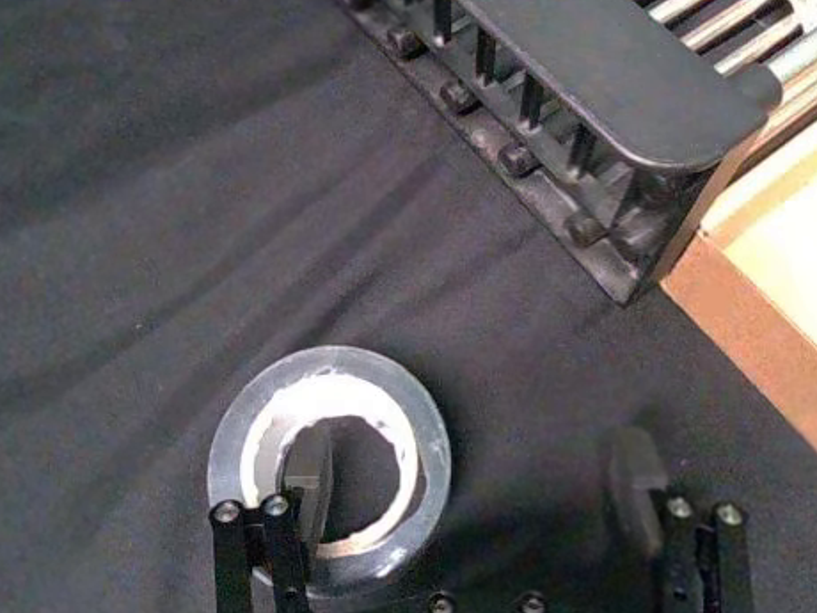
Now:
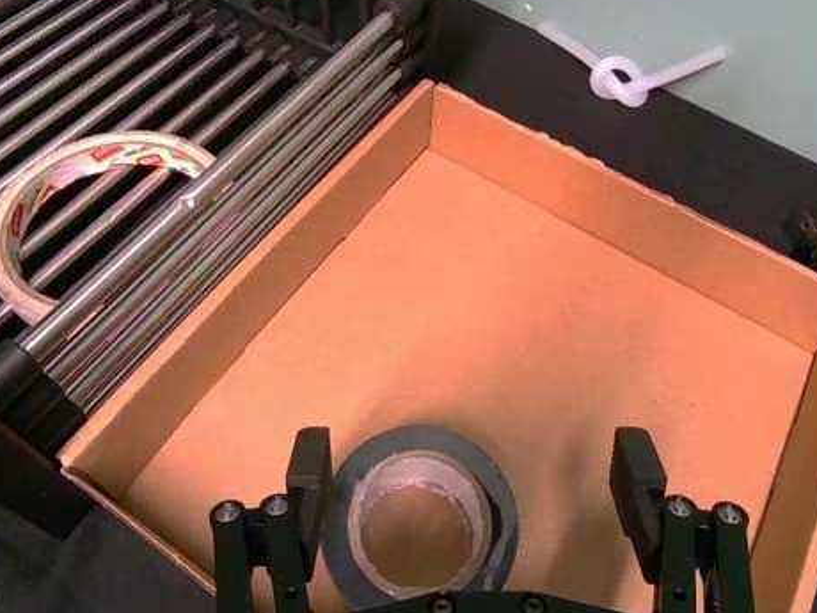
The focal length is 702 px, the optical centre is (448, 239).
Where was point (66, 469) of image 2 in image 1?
[703, 232]
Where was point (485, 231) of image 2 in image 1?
out of view
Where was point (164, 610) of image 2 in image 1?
[725, 413]
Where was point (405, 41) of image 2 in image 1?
out of view
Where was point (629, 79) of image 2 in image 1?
out of view
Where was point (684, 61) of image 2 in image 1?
out of view
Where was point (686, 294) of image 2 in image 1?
out of view
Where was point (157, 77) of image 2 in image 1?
out of view
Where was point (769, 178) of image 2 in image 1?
out of view
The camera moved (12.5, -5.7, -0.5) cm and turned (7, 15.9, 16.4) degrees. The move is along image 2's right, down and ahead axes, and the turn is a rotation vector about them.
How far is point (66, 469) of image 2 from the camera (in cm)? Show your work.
In image 1: (703, 232)
Lens distortion: small
With the camera's turn undone = (703, 232) rotated by (-7, -15.9, -16.4) degrees = (501, 274)
Shift in x = 501 − 66 = 435 px
Pixels from centre = 501 − 448 = 53 px
Depth = (focal length × move right − pixels from centre × move ahead) ÷ shift = (702 × 12.5 − 53 × (-0.5)) ÷ 435 = (8775 − (-26.5)) ÷ 435 = 8801.5 ÷ 435 = 20.2 cm
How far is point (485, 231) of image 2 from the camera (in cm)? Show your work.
In image 1: out of view, so can't triangulate
Depth by eye ≈ 30.5 cm
